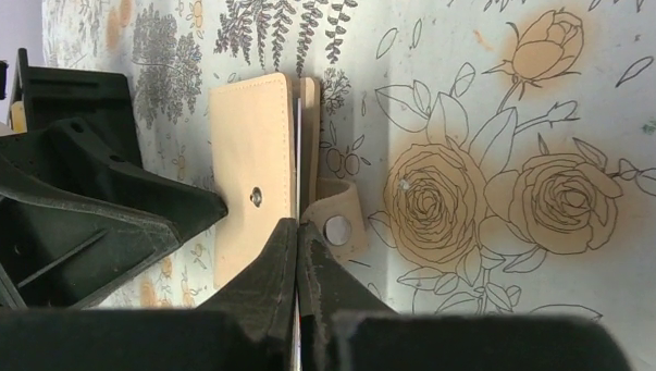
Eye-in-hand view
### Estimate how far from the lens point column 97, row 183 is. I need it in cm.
Roughly 25.8 cm.

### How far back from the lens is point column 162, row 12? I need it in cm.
Somewhere near 31.4 cm.

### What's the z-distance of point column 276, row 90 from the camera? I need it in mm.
Around 185 mm.

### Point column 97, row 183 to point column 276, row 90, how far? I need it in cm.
Approximately 13.7 cm.

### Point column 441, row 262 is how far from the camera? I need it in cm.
15.2 cm, roughly.

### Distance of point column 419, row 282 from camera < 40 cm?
Yes.

